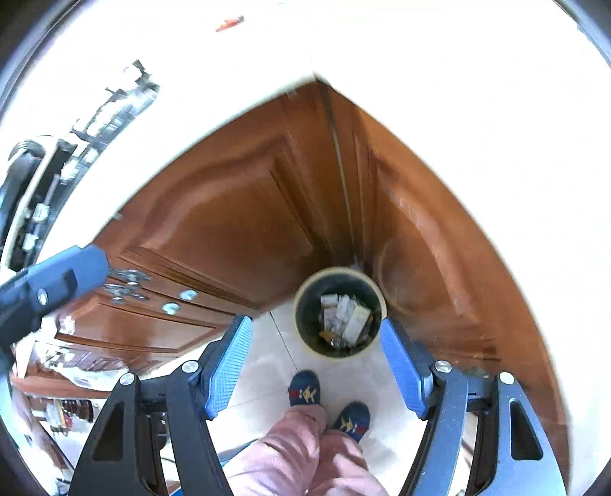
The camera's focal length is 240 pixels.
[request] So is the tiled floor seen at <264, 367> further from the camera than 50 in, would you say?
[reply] nope
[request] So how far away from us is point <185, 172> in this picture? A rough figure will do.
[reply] I'd say 9 in.
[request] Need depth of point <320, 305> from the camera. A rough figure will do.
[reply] Depth: 29 in.
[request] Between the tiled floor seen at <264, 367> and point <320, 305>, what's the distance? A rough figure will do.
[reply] That's roughly 12 in.
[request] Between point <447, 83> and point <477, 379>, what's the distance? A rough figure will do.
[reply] Estimated: 5 in.
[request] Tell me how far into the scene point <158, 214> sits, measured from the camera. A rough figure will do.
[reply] Maybe 11 in.
